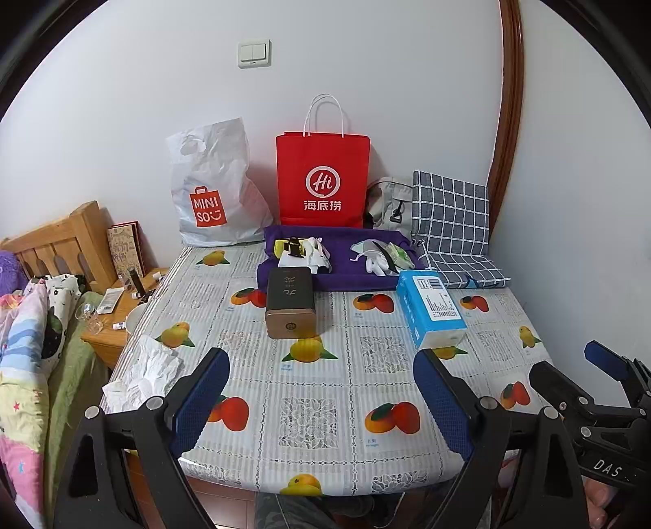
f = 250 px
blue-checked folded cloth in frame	Yes.
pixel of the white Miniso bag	column 212, row 191
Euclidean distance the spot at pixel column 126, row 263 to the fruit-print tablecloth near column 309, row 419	89.6 cm.
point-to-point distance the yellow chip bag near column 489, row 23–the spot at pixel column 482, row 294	Not visible.
